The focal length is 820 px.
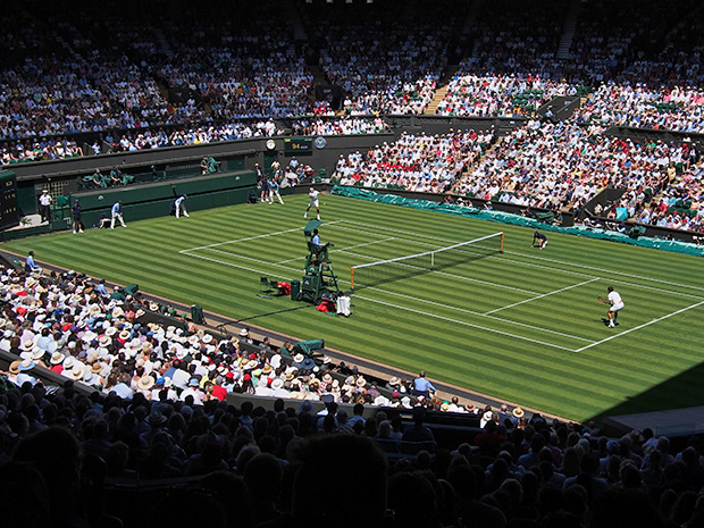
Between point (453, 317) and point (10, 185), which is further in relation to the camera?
point (10, 185)

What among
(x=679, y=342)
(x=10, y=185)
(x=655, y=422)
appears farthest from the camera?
(x=10, y=185)

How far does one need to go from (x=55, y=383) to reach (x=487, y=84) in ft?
161

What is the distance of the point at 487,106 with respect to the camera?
5797 centimetres

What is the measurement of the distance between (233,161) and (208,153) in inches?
73.0

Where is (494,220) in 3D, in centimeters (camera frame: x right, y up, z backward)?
(798, 242, -4578)

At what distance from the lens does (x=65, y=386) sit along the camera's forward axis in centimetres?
1388

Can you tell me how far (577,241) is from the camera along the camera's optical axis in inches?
1614

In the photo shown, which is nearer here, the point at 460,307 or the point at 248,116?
the point at 460,307

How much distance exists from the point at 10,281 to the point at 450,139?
35.2 m

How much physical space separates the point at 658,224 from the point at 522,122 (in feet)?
54.3

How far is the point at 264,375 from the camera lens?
62.8ft

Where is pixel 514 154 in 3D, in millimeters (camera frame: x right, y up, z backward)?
(10319, 6903, -51781)

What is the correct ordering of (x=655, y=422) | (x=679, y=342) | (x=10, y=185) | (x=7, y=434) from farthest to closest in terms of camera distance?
(x=10, y=185) → (x=679, y=342) → (x=655, y=422) → (x=7, y=434)

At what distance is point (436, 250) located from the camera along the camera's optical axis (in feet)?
125

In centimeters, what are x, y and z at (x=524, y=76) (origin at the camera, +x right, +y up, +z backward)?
(1266, 1378, -6016)

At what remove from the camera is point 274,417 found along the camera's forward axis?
37.2 ft

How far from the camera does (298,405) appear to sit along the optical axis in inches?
617

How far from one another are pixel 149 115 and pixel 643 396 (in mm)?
39638

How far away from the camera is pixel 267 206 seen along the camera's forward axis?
163 ft

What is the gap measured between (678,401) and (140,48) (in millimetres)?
48593

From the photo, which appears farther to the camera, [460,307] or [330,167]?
[330,167]

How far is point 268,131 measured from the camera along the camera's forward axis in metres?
56.2
